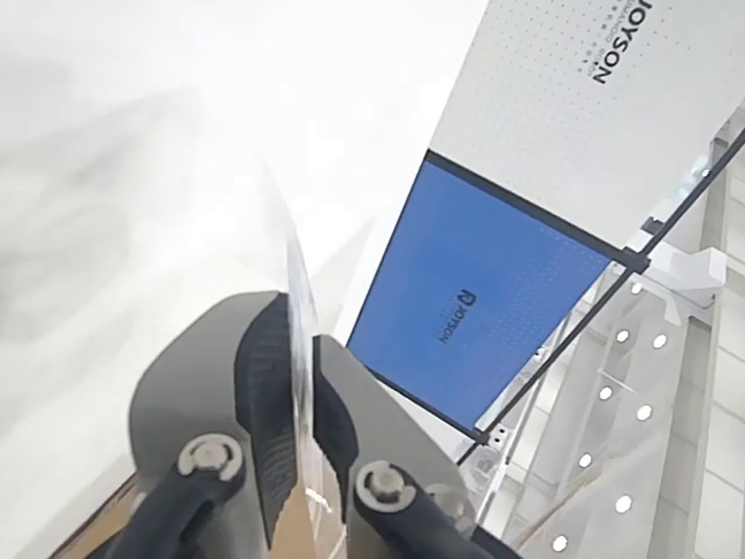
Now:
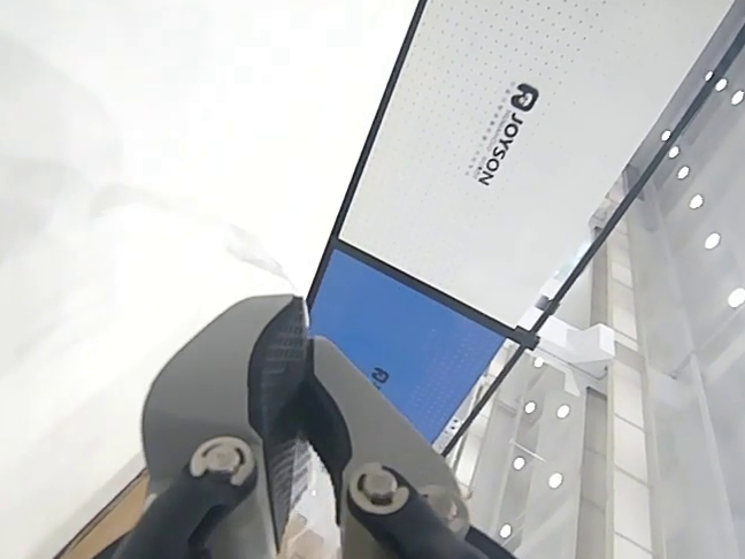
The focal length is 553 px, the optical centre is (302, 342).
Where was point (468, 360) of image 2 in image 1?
[564, 284]
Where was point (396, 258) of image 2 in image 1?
[492, 171]
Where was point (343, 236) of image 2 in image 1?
[437, 148]
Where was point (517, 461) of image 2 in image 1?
[604, 391]
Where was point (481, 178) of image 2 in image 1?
[596, 75]
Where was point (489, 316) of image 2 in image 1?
[593, 235]
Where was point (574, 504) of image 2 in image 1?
[663, 437]
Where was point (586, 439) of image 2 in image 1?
[684, 372]
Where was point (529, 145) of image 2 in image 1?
[657, 34]
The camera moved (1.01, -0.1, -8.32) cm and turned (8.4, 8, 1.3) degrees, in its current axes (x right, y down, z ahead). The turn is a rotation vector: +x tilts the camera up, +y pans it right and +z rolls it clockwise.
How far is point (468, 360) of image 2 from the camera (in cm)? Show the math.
Match in image 1: (564, 284)
Lens distortion: small
Without the rotation = (564, 284) rotated by (-8.4, -8, -1.3) degrees = (473, 362)
Disparity in x = 473 − 468 = 5 px, too small to triangulate
Estimated depth ≈ 270.5 cm
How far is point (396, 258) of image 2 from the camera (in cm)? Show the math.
Match in image 1: (492, 171)
Lens distortion: small
Without the rotation = (492, 171) rotated by (-8.4, -8, -1.3) degrees = (402, 258)
Disparity in x = 402 − 396 = 6 px, too small to triangulate
Estimated depth ≈ 259.9 cm
